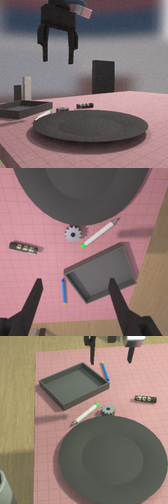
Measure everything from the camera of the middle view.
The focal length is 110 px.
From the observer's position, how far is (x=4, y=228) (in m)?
0.270

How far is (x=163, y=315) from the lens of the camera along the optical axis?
1.850 meters

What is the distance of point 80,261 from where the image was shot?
1.096ft

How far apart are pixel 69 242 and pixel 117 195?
157 mm

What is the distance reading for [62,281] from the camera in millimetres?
352

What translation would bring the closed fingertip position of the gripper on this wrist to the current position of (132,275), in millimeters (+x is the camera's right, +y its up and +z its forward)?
(157, -28, 201)

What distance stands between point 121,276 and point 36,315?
343mm

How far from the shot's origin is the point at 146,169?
0.771 ft

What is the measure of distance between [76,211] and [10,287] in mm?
310

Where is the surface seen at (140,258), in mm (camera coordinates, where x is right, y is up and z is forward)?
(168, -21, 353)

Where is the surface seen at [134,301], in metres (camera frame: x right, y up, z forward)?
(0.696, -0.694, 1.631)

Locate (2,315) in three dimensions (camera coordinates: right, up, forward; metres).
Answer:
(-0.298, -0.232, 0.406)

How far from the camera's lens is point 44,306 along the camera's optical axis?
406 millimetres

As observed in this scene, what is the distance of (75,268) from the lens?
0.315m

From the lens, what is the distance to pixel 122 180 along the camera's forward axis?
245 millimetres

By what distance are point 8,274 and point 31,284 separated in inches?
2.77

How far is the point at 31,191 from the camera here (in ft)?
0.754

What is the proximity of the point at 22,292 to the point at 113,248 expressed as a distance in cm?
31.8

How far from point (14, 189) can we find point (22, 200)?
0.025 meters
